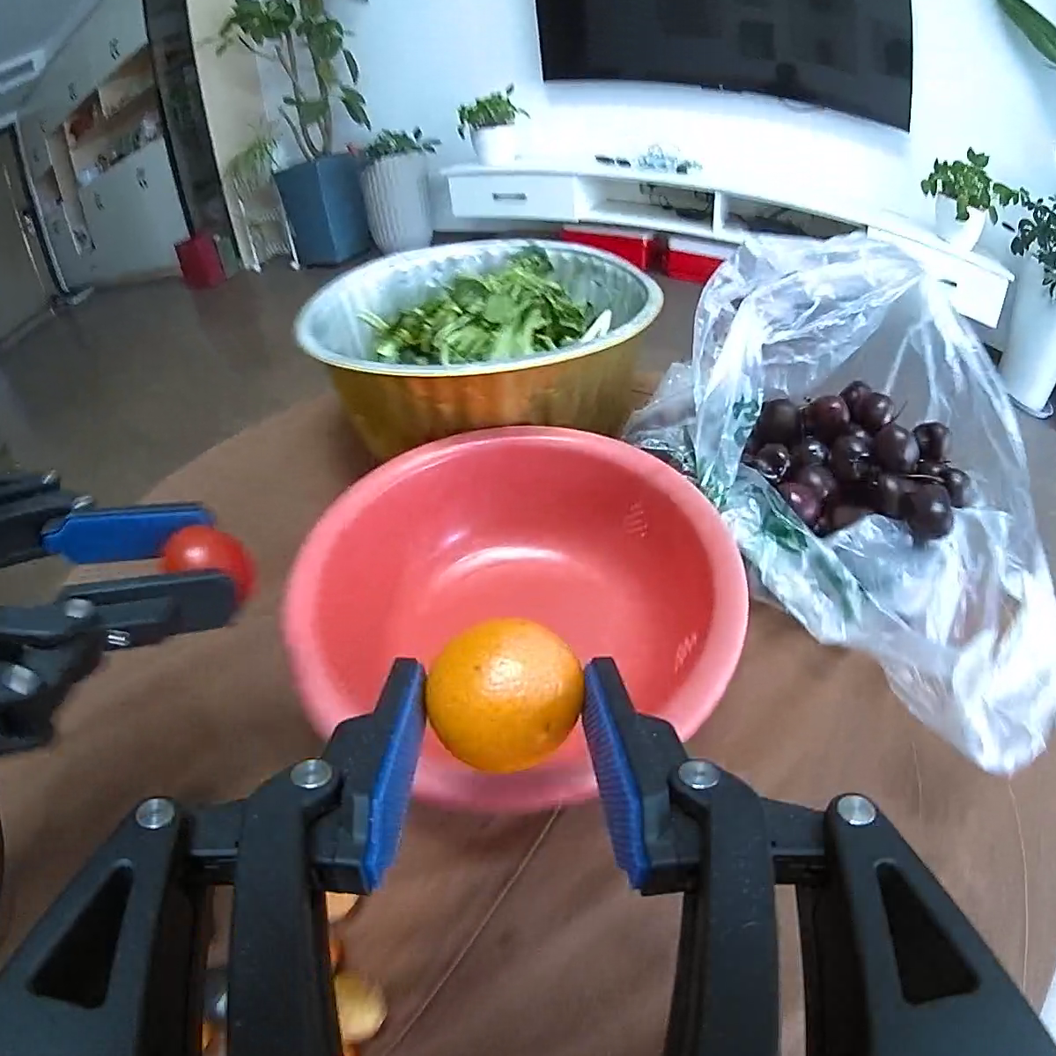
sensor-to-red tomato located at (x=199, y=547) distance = 5.7 inches
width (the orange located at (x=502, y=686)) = 1.3 inches
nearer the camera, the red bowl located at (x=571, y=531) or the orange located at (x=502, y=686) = The orange
